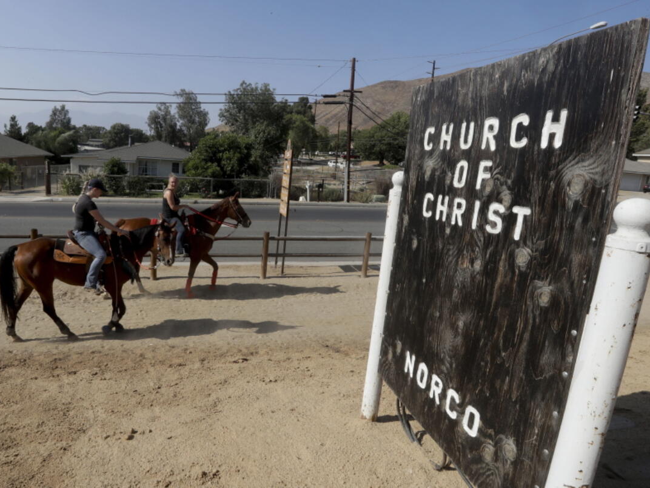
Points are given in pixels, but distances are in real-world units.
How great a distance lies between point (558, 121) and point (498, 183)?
446mm

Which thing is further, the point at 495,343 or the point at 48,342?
the point at 48,342

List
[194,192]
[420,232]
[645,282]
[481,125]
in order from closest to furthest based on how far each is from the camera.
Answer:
[645,282] → [481,125] → [420,232] → [194,192]

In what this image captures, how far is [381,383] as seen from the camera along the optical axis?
4106 millimetres

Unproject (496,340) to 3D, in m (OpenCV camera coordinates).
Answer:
(0.90, 0.51, 2.47)

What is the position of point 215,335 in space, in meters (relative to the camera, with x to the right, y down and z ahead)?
(-1.66, 1.38, 6.91)

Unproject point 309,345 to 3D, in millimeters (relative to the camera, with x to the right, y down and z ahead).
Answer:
(-231, 1485, 6777)

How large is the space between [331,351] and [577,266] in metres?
4.84

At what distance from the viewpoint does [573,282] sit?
2.07 meters

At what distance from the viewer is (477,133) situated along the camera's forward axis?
108 inches

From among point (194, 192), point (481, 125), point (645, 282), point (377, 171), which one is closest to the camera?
point (645, 282)

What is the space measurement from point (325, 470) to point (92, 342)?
4.29 meters

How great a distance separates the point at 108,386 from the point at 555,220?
15.8 ft

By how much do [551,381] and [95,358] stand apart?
548 cm

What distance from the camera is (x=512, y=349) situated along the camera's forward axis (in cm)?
235

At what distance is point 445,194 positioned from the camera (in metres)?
3.03

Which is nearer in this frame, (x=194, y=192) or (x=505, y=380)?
(x=505, y=380)

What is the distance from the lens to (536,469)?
2205 millimetres

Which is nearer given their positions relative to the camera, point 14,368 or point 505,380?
point 505,380

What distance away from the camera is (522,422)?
2.28m

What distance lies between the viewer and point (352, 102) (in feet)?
112

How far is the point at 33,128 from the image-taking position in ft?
250

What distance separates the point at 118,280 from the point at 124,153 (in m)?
39.5
